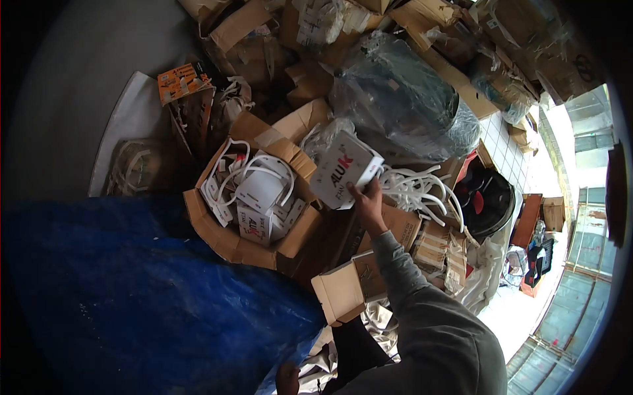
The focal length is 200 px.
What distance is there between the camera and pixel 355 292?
0.620 metres

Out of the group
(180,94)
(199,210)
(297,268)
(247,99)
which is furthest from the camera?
(297,268)

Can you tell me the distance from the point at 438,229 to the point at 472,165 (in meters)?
0.614

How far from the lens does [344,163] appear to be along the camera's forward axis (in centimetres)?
52.1

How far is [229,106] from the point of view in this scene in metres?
0.686

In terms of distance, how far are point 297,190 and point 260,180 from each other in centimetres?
16.4

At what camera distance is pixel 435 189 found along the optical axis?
659 mm

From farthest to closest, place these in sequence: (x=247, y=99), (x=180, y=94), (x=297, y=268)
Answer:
(x=297, y=268) > (x=247, y=99) > (x=180, y=94)

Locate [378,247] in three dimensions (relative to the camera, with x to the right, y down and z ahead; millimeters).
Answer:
(154, 124, 454)

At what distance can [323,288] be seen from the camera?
572mm

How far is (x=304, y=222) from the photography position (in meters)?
0.744

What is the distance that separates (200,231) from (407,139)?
70.8 cm

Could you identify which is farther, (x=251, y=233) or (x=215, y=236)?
(x=251, y=233)

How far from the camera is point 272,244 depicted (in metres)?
0.809

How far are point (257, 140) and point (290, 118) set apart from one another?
0.164 metres

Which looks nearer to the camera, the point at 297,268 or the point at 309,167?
the point at 309,167

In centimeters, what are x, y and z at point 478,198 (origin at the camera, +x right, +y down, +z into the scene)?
(87.2, 1.6, 81.5)

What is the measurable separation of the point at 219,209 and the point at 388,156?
36.25 inches

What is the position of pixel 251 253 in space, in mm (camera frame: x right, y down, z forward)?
(-217, 200, 658)

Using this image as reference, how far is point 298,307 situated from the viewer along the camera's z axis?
74.8cm

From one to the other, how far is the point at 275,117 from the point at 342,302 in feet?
2.863

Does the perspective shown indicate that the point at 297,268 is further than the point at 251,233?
Yes

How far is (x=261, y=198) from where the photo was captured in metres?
0.657
